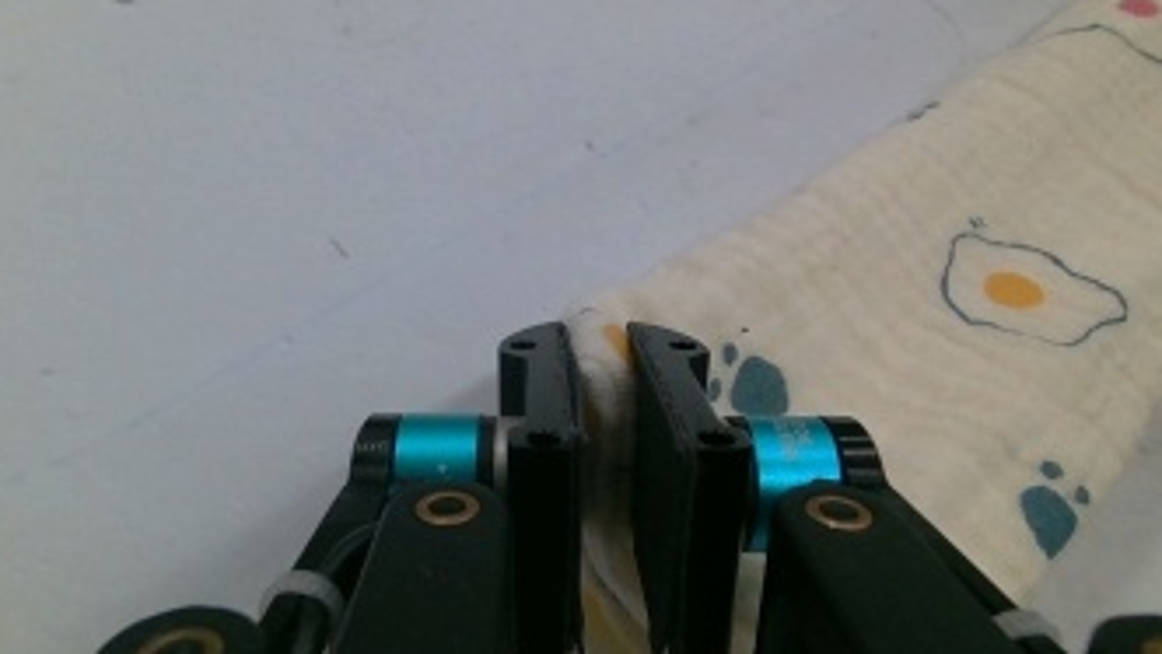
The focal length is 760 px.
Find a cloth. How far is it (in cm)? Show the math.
Pixel: (978, 295)
Opposite edges: (843, 164), (1074, 531)
Apparent span = √((1074 - 843)² + (531 - 164)²) = 434 px
Actual span ≈ 8.2 cm
Depth = focal length × actual span / apparent span = 760 × 8.2 / 434 = 14.4 cm
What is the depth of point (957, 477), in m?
0.116
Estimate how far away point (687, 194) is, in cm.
17.9
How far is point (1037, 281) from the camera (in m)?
0.149
